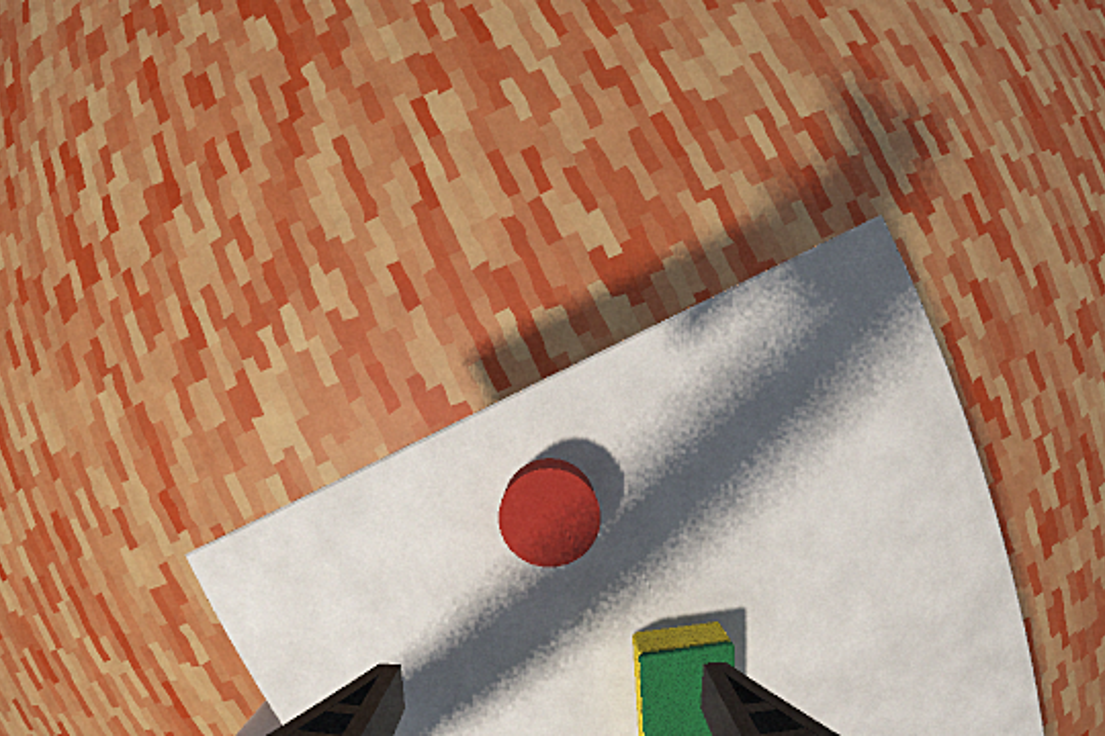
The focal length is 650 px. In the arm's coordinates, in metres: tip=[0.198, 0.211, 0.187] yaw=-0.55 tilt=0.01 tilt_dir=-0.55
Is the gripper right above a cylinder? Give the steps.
Cylinder: pixel (549, 514)
Where the gripper would land: (551, 497)
Gap right in the picture ≈ -0.001 m
Gap up in the picture ≈ -0.010 m
Picture right, in the arm's axes = (cos(yaw), sin(yaw)) = (cos(-0.55), sin(-0.55)) = (0.853, -0.523)
Picture up, in the arm's axes = (-sin(yaw), cos(yaw)) = (0.523, 0.853)
Move = gap right * picture right + gap up * picture up = -0.001 * (0.853, -0.523) + (-0.010) * (0.523, 0.853) = (-0.006, -0.008) m
Goal = tip + move = (0.198, 0.211) + (-0.006, -0.008) = (0.192, 0.203) m
Distance to move = sqrt((-0.006)^2 + (-0.008)^2) = 0.010 m
Lined up (within 0.02 m)? 0.010 < 0.02, so yes
